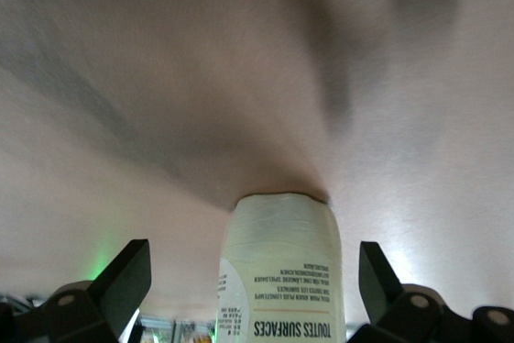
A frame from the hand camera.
What direction, left or right, puts the gripper in line with the canister at pixel (280, 271)?
right

